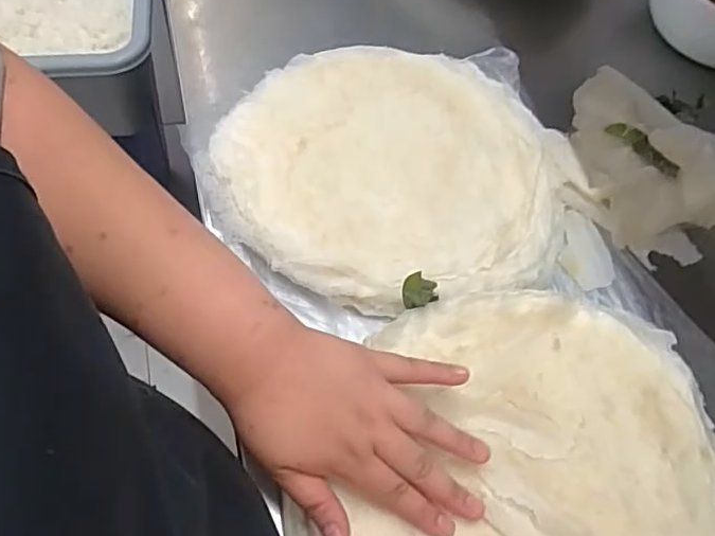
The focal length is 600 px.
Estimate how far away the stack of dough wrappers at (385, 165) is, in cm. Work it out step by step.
Opposite edges: (209, 188), (556, 188)
Actual size ≈ 29.5 cm
Size in pixels = 556 − 209 = 347 px
Distance from the camera = focal length × actual size / size in pixels = 600 × 29.5 / 347 = 51.0 cm
